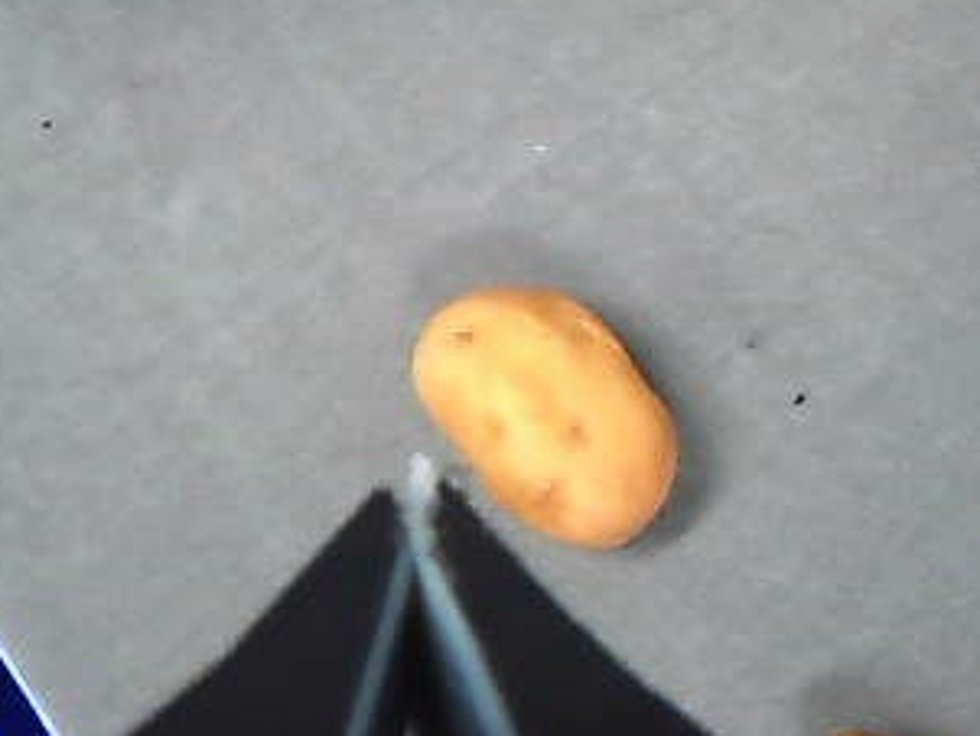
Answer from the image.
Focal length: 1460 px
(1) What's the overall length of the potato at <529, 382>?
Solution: approximately 8.8cm
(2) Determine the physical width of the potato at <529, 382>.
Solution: approximately 5.8cm
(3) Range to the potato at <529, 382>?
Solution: approximately 44.0cm
